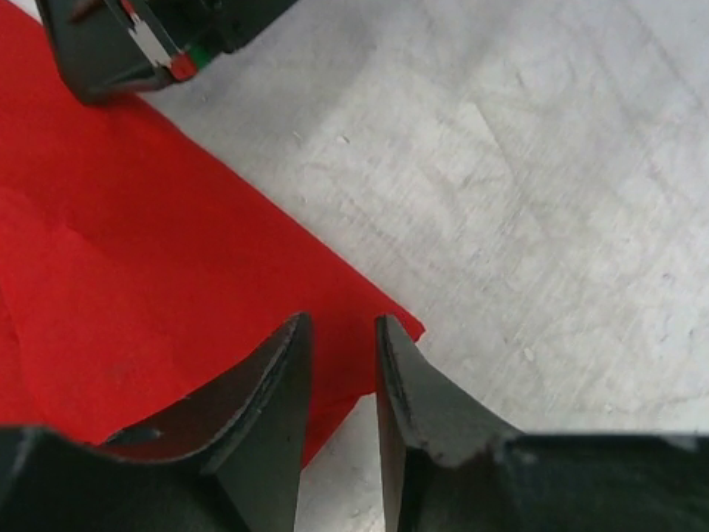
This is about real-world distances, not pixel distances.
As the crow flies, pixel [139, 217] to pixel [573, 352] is 16cm.
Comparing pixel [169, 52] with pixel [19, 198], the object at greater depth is pixel [19, 198].
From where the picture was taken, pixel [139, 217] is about 19cm away.
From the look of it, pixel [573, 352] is 21cm from the camera.
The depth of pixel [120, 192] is 19cm.
